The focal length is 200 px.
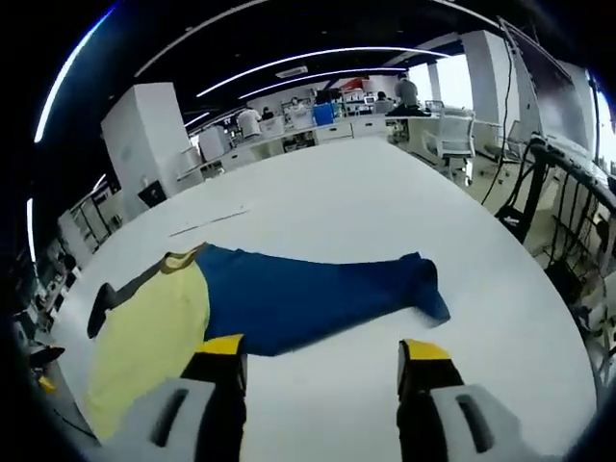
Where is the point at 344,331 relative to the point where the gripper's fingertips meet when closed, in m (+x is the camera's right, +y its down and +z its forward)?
(0.011, 0.022, 0.045)

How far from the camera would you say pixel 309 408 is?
12.1 centimetres

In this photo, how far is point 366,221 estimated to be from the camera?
30.3cm

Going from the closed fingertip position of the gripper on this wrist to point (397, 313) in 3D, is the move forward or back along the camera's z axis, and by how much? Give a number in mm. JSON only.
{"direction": "forward", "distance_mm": 46}

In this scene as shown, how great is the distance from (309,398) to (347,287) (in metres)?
0.120

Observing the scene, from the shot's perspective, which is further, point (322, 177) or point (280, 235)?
point (322, 177)

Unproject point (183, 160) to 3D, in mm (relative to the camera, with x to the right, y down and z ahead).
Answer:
(-1802, -1144, 2065)

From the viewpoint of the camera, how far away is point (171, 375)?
0.496ft

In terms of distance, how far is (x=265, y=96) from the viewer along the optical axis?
201.30 inches

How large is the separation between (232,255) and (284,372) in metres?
0.214

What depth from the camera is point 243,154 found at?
2085mm

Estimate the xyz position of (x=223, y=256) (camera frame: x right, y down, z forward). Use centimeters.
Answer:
(-16.0, 1.7, 31.3)

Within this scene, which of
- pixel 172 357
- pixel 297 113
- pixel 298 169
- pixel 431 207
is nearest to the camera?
pixel 172 357

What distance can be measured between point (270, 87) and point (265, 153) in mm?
4438

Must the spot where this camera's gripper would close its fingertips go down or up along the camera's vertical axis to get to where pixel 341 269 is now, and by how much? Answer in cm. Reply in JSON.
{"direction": "up", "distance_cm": 2.8}

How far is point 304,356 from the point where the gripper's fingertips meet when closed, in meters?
0.059

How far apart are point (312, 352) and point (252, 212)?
354 mm

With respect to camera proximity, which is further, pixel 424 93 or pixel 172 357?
pixel 424 93

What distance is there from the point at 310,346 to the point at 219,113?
7.234m

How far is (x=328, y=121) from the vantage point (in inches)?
79.88

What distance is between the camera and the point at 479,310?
0.472 feet

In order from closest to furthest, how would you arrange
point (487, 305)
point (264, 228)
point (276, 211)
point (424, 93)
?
point (487, 305), point (264, 228), point (276, 211), point (424, 93)

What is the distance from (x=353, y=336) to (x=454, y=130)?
2.324 meters

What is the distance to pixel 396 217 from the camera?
11.67 inches

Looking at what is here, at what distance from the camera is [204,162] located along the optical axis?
7.081ft

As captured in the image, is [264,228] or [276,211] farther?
[276,211]

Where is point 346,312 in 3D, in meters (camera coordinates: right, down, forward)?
(0.026, 0.063, 0.186)
